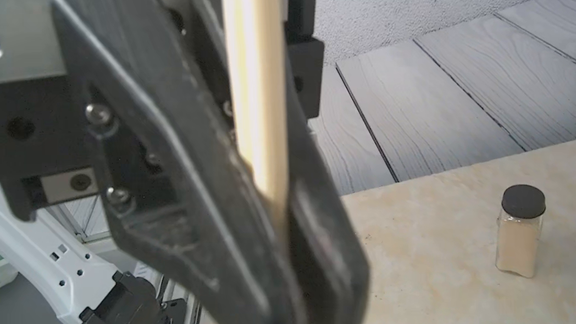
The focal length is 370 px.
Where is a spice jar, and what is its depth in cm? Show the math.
Pixel: (524, 198)
Edges: (512, 272), (526, 184)
Size in pixels = √((526 - 512)² + (272 - 184)²) = 89 px
True size ≈ 10.7 cm
Distance from the camera = focal length × true size / size in pixels = 370 × 10.7 / 89 = 44.5 cm
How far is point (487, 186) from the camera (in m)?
0.589
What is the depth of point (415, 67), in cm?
60.3
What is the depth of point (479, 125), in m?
0.656
